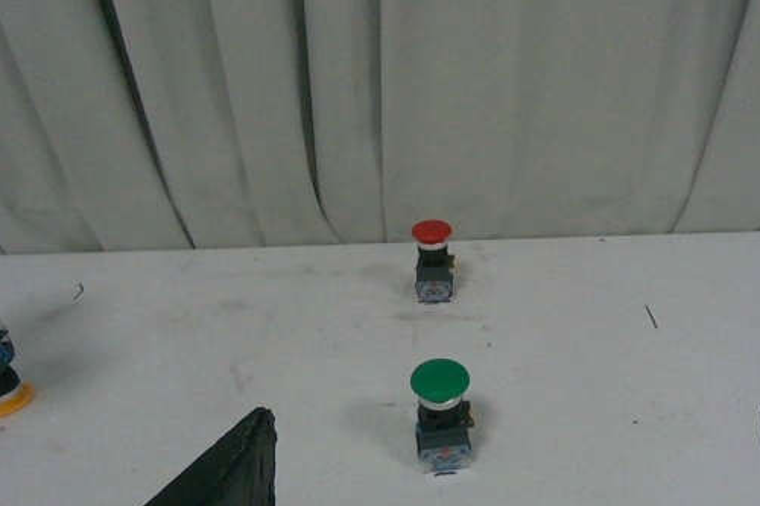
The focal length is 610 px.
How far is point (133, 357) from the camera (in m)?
0.545
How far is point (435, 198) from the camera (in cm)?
66.9
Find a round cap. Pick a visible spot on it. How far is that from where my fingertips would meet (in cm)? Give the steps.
Where the fingertips would meet: pixel (496, 410), depth ≈ 10.0 cm
Round cap: pixel (440, 380), depth ≈ 38.8 cm
Ahead = object depth − fingertip depth = 38.8 − 10.0 = 28.8 cm
Right of the fingertips ≈ -1.4 cm
Down from the fingertips ≈ 4.5 cm
Distance = √(ahead² + right² + down²) = √(28.8² + (-1.4)² + 4.5²) = 29.2 cm
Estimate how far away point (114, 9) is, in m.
0.566
